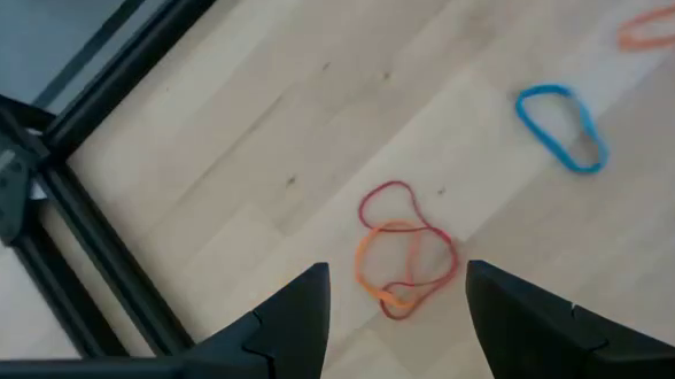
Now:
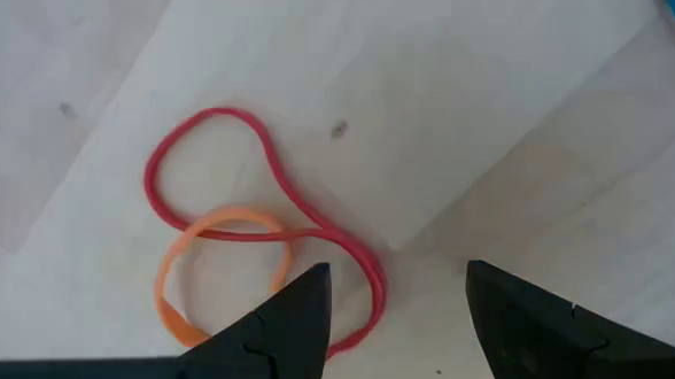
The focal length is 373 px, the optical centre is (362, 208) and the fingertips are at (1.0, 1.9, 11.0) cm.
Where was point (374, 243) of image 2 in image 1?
[453, 237]
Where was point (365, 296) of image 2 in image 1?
[449, 260]
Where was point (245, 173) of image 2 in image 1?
[401, 206]
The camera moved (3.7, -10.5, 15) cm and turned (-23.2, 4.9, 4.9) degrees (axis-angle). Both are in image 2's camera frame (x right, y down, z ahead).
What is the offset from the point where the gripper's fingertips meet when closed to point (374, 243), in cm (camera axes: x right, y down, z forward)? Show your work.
In image 1: (453, 237)
Lens distortion: small
Without the rotation = (453, 237) rotated by (23.2, -4.9, -4.9) degrees = (419, 75)
Parallax in y = 75 - 243 = -168 px
Pixels from centre = 75 - 208 = -133 px
Depth = (focal length * move down - pixels from centre * move ahead) / parallax = (373 * (-10.5) - (-133) * 15) / (-168) = (-3916.5 - (-1995)) / (-168) = -1921.5 / (-168) = 11.4 cm
Right of the camera = (x - centre x) * depth / focal length = (374 - 362) * 11.4 / 373 = 0.4 cm
Down from the camera = (y - centre y) * depth / focal length = (243 - 208) * 11.4 / 373 = 1.1 cm
From the fingertips = (right, down, depth) - fingertips = (0.4, 1.1, 11.4) - (1.0, 1.9, 11.0) = (-0.6, -0.8, 0.4) cm
Would closing now pinch that exact spot? maybe
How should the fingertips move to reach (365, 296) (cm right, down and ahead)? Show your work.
In image 1: (449, 260)
Lens distortion: small
Without the rotation = (449, 260) rotated by (23.2, -4.9, -4.9) degrees = (415, 100)
Parallax in y = 100 - 296 = -196 px
Pixels from centre = 100 - 208 = -108 px
Depth = (focal length * move down - pixels from centre * move ahead) / parallax = (373 * (-10.5) - (-108) * 15) / (-196) = (-3916.5 - (-1620)) / (-196) = -2296.5 / (-196) = 11.7 cm
Right of the camera = (x - centre x) * depth / focal length = (365 - 362) * 11.7 / 373 = 0.1 cm
Down from the camera = (y - centre y) * depth / focal length = (296 - 208) * 11.7 / 373 = 2.8 cm
From the fingertips = (right, down, depth) - fingertips = (0.1, 2.8, 11.7) - (1.0, 1.9, 11.0) = (-0.9, 0.9, 0.7) cm
Would closing now pinch that exact spot? maybe
